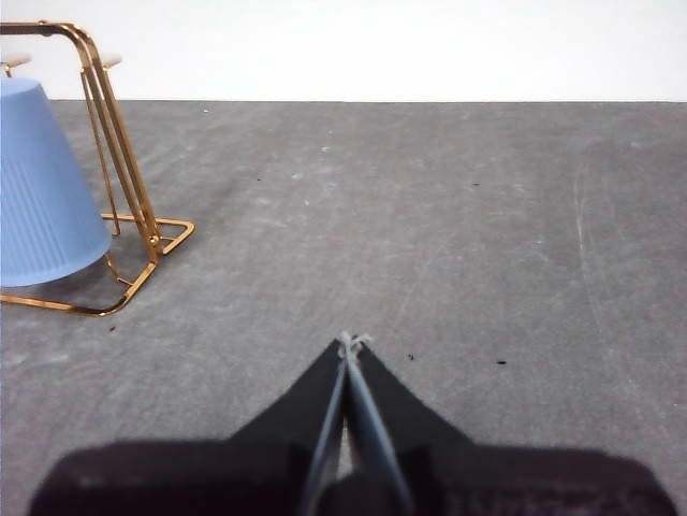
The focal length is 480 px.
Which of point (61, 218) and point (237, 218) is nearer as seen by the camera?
point (61, 218)

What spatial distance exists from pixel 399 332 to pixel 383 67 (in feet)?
1.705

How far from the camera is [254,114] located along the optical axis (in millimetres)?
695

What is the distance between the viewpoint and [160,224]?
433 millimetres

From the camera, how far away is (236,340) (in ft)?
1.006

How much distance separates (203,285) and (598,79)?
0.614 meters

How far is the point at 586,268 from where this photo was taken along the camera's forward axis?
0.358 metres

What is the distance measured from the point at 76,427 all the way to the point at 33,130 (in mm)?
164

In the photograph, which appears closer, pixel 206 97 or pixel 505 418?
pixel 505 418

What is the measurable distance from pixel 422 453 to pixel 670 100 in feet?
2.612

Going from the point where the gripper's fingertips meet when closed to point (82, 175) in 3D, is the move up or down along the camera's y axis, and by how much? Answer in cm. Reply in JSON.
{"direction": "up", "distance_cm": 8.2}

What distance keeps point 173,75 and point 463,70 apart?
44.0 centimetres

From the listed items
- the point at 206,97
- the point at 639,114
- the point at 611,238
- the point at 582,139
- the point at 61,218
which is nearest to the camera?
the point at 61,218

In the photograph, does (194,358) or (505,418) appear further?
(194,358)

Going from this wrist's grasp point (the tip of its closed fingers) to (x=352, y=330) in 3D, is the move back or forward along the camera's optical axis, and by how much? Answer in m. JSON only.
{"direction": "forward", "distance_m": 0.187}

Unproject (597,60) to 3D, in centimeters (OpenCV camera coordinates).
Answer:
(33.4, -26.7, 66.3)

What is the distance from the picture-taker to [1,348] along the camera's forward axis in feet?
1.001

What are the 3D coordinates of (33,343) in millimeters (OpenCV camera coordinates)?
(-202, 55, 308)

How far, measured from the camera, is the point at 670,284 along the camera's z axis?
339 mm

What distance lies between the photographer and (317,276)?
0.361 m

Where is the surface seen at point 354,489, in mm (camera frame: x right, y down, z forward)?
(0, 40, 84)

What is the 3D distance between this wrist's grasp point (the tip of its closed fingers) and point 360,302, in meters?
0.211

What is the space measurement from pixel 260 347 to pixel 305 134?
0.385 meters

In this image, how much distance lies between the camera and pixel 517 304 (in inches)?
12.85

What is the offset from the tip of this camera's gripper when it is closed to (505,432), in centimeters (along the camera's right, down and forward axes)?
(7.6, 5.9, 12.1)

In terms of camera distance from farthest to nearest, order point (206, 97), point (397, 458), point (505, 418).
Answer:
point (206, 97), point (505, 418), point (397, 458)

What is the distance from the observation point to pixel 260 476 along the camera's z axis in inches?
2.08
